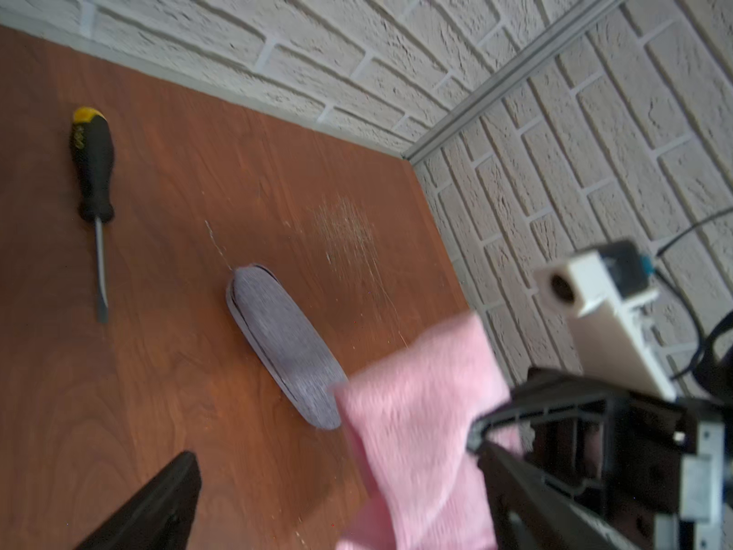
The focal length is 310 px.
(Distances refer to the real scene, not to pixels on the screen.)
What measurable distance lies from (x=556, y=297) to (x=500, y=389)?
8.2cm

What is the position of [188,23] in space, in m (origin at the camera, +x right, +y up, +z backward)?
(-0.196, 0.259, -0.329)

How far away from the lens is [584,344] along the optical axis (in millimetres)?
208

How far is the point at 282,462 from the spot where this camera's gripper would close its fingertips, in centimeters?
20.5

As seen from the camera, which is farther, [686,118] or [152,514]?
[686,118]

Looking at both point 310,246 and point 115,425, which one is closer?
point 115,425

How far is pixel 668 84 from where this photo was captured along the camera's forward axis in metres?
0.482

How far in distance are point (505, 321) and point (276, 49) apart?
591 millimetres

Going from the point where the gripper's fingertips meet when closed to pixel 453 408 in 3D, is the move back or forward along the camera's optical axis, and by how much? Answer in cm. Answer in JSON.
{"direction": "forward", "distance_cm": 4.7}

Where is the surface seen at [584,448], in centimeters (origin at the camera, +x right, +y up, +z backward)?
(11.3, -8.5, -16.7)

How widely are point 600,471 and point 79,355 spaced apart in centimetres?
31.3

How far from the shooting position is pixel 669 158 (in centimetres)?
48.6

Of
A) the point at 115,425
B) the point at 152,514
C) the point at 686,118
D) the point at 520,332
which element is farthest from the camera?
the point at 520,332

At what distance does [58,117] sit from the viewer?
234mm

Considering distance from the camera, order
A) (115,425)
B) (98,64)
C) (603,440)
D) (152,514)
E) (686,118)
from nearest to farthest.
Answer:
(152,514)
(603,440)
(115,425)
(98,64)
(686,118)

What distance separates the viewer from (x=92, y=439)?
0.596 feet

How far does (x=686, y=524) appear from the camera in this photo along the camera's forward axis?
141 mm

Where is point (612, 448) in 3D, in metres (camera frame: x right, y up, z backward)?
(0.122, -0.081, -0.161)

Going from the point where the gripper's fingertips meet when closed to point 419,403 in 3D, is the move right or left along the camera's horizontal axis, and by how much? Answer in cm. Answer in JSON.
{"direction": "right", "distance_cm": 3.0}

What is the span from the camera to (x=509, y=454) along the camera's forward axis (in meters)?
0.090

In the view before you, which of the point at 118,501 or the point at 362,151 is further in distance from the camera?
the point at 362,151

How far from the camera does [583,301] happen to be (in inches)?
7.43

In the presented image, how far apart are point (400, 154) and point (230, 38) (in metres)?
0.414

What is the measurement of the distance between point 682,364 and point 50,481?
75.0 cm

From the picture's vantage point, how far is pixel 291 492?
0.841 ft

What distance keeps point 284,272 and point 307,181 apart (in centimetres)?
14.4

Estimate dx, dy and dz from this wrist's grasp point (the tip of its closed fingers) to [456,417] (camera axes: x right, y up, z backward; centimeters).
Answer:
(4.7, -0.8, -4.6)
